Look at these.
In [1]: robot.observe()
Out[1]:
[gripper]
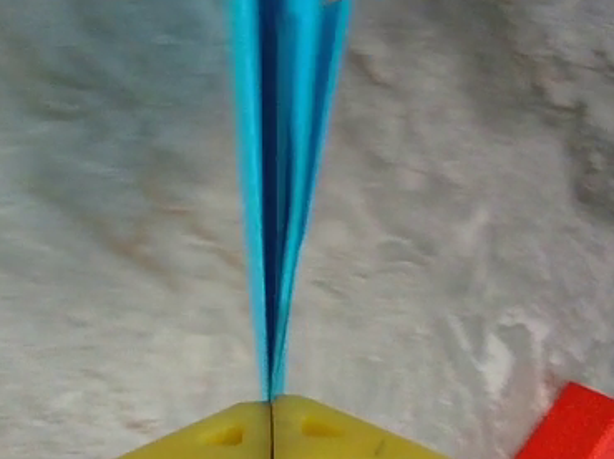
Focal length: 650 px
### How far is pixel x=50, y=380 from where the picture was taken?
The distance between the camera and pixel x=50, y=380 comes out to 0.157 meters.

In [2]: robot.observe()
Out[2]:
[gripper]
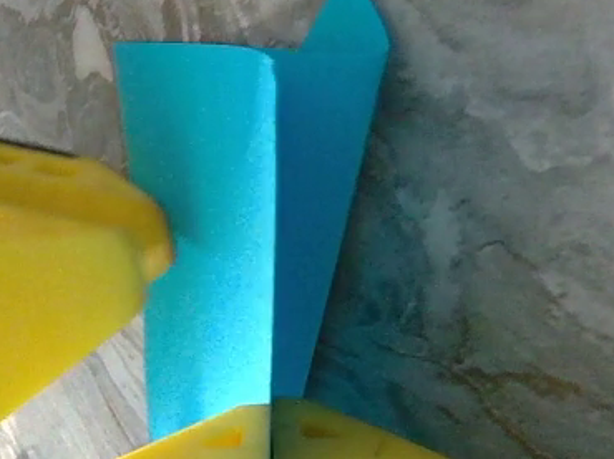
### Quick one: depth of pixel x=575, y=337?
Pixel x=575, y=337 has a depth from the camera of 0.071 meters.

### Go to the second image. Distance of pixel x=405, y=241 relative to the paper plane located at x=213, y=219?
The paper plane located at x=213, y=219 and pixel x=405, y=241 are 0.037 meters apart.

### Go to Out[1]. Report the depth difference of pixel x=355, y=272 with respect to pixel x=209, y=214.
The additional distance from the camera to pixel x=355, y=272, beyond pixel x=209, y=214, is 0.043 meters.

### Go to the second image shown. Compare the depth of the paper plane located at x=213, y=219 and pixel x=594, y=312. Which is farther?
Comparing how far the paper plane located at x=213, y=219 and pixel x=594, y=312 are from the camera, the farther is the paper plane located at x=213, y=219.

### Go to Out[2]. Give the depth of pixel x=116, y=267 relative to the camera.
The distance between the camera and pixel x=116, y=267 comes out to 0.108 meters.

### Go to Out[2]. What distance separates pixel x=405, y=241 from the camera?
Relative to the camera, pixel x=405, y=241 sits at a depth of 0.087 meters.

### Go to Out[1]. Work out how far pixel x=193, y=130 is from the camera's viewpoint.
The estimated depth of pixel x=193, y=130 from the camera is 0.167 meters.

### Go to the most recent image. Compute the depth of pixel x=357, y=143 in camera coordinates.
Pixel x=357, y=143 is at a depth of 0.084 meters.

